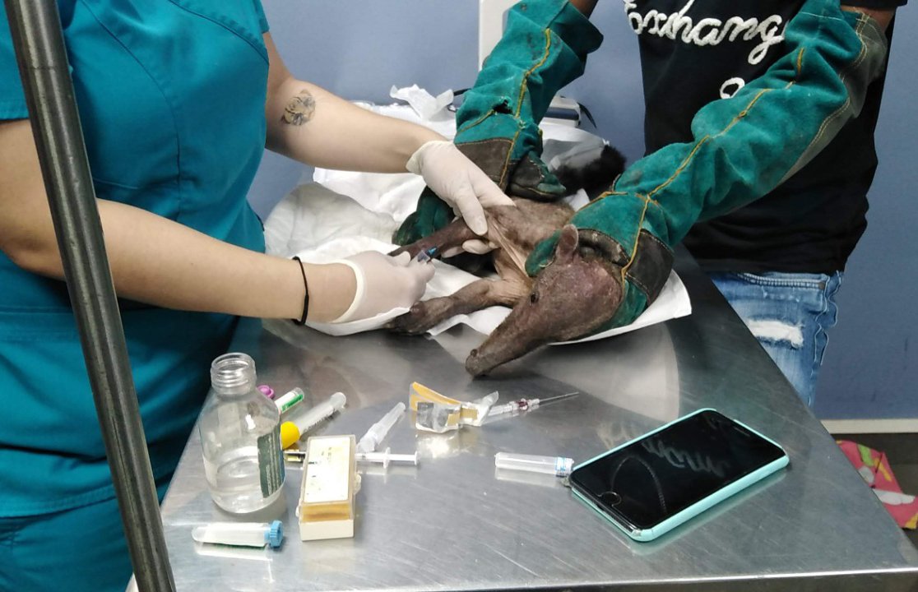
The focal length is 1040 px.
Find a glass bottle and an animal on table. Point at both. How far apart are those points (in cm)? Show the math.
Glass bottle: pixel (240, 438), depth ≈ 82.4 cm
Animal on table: pixel (529, 297), depth ≈ 100.0 cm
Difference in the image plane ≈ 26.4 cm
Depth difference = 100.0 − 82.4 = 17.6 cm
Total distance = √(difference in the image plane² + depth difference²) = √(26.4² + 17.6²) = 31.7 cm
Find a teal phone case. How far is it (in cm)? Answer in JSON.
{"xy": [694, 506], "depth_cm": 78.3}
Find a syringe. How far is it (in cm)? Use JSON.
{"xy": [525, 404], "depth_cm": 91.7}
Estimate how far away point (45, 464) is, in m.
0.945
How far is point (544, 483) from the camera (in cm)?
82.1
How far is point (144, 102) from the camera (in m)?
0.877
